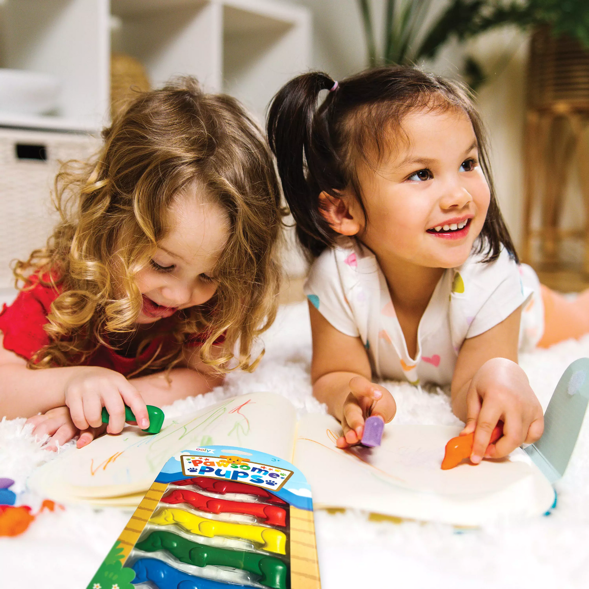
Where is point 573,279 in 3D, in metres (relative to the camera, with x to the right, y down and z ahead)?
(0.98, -0.05, 2.02)

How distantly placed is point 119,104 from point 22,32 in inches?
25.5

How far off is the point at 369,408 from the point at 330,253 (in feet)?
0.82

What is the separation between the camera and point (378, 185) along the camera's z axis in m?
0.67

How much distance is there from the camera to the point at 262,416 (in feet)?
1.87

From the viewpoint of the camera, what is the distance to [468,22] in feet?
6.63

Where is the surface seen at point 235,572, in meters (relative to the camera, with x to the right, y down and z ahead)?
(-0.04, 0.18, 0.37)

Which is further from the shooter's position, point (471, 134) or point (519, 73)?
point (519, 73)

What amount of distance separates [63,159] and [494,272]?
3.24ft

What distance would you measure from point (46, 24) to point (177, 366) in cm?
106

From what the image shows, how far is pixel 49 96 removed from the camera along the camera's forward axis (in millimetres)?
1291

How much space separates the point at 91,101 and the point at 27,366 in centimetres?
87

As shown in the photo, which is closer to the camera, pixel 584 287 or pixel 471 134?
pixel 471 134

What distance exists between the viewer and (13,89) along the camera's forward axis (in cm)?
121

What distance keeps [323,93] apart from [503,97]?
1.99 m

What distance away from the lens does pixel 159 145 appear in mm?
633

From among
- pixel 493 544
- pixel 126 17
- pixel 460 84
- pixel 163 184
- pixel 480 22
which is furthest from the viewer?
pixel 480 22

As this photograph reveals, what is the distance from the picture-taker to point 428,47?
6.62 feet

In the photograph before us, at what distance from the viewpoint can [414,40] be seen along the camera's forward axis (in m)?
2.18

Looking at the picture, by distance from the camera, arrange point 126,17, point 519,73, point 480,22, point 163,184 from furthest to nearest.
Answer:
point 519,73
point 480,22
point 126,17
point 163,184

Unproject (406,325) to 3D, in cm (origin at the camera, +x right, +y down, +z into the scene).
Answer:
(15, 4, 78)

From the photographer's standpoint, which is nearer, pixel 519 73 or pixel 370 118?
pixel 370 118

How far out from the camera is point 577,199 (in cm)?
263
